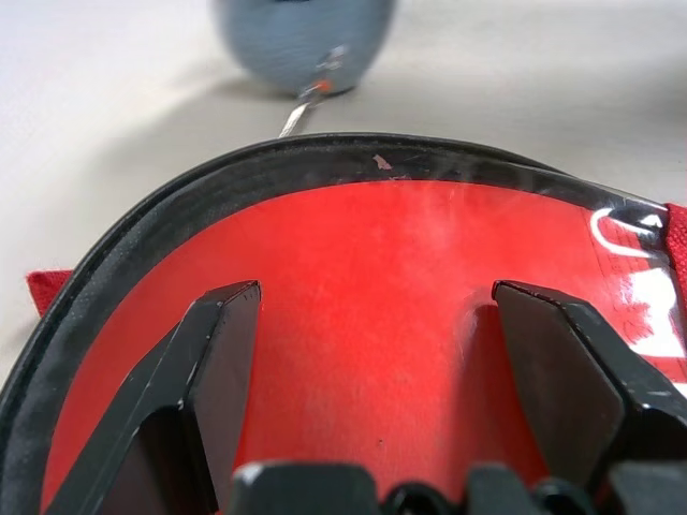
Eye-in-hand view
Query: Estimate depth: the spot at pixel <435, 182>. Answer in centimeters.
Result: Somewhere near 14 cm.
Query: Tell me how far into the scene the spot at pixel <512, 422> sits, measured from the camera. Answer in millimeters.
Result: About 95 mm.
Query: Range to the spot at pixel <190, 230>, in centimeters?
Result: It's 12 cm away.
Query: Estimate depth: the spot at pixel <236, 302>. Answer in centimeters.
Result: Looks like 9 cm.
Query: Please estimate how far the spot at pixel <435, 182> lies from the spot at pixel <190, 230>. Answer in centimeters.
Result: Just about 8 cm.
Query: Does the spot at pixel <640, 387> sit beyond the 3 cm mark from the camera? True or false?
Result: True.
